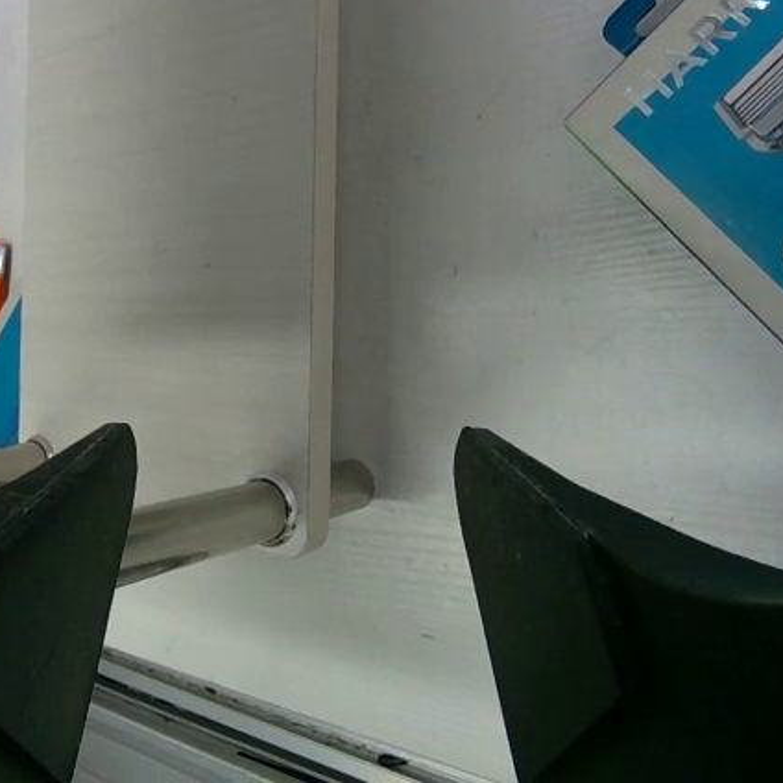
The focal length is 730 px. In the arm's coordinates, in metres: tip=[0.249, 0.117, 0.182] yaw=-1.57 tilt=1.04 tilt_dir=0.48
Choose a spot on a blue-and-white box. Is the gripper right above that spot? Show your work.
Blue-and-white box: pixel (745, 119)
Where the gripper would land: (566, 387)
Offset right in the picture ≈ 0.066 m
Offset up in the picture ≈ 0.091 m
Picture right, in the arm's axes = (cos(yaw), sin(yaw)) = (cos(-1.57), sin(-1.57)) = (0.001, -1.000)
Picture up, in the arm's axes = (-sin(yaw), cos(yaw)) = (1.000, 0.001)
Move = offset right × picture right + offset up × picture up = 0.066 × (0.001, -1.000) + 0.091 × (1.000, 0.001) = (0.091, -0.066) m
New position = tip + move = (0.249, 0.117) + (0.091, -0.066) = (0.340, 0.051) m
Distance to move = √(0.091² + (-0.066)²) = 0.112 m
Lined up (within 0.02 m)? 0.112 ≥ 0.02, so no
